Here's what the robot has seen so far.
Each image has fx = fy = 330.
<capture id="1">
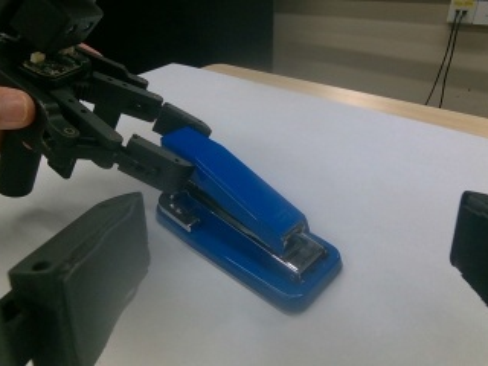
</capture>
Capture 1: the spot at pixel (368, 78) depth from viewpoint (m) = 1.417
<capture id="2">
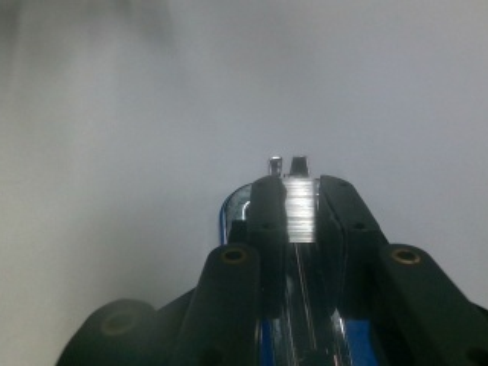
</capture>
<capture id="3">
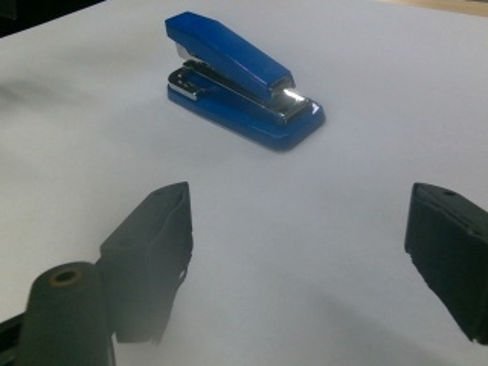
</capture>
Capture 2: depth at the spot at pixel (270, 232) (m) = 0.076
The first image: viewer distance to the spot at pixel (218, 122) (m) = 0.378
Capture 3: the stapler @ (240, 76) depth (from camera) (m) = 0.219
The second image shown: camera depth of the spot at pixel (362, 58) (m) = 0.206
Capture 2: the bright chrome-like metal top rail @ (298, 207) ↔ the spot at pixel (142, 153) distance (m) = 0.109
